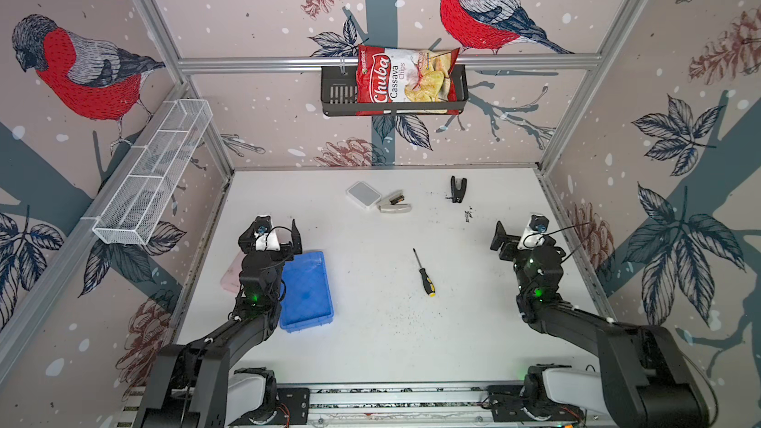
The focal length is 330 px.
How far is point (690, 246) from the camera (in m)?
0.70
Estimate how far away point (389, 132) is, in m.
1.17
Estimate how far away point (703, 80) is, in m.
0.66
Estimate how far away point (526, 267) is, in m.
0.71
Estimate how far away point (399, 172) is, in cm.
126.9
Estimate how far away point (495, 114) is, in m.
1.12
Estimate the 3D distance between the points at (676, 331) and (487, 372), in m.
0.42
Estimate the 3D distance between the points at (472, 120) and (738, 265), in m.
0.73
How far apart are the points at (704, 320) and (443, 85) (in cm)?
76.5
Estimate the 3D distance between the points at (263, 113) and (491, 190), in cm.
82.2
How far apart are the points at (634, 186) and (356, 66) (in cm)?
77.7
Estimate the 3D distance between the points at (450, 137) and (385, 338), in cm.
71.1
